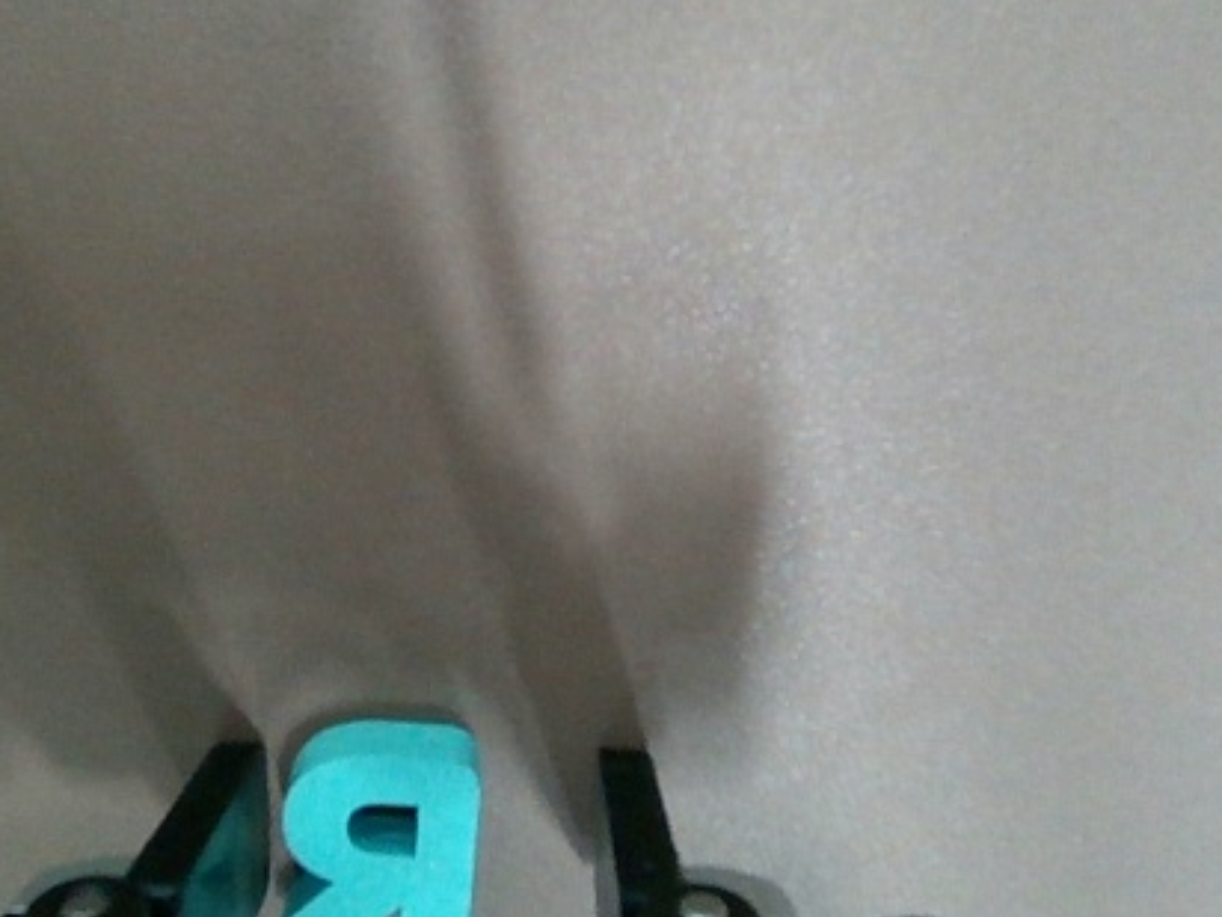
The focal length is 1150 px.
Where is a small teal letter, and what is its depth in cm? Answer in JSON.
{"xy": [384, 790], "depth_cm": 14.3}
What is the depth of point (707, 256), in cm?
13.2
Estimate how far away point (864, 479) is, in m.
0.141
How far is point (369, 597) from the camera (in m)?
0.145
